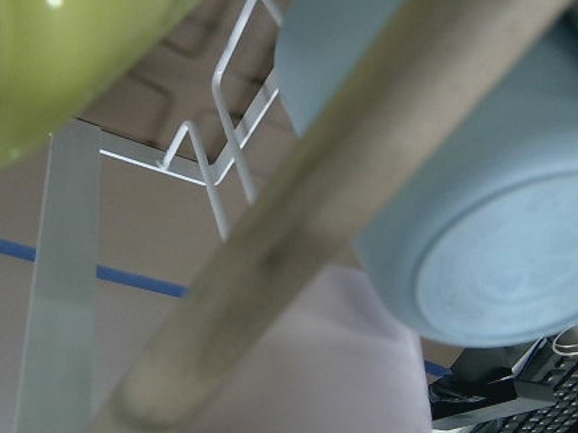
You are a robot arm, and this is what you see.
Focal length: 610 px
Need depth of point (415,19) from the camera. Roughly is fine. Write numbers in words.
Six centimetres.
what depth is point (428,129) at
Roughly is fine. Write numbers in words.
Seven centimetres.
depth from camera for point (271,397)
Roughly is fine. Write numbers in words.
Twelve centimetres.
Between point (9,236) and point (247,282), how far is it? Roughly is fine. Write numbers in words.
Twenty-five centimetres.
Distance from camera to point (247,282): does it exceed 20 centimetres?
Nope.
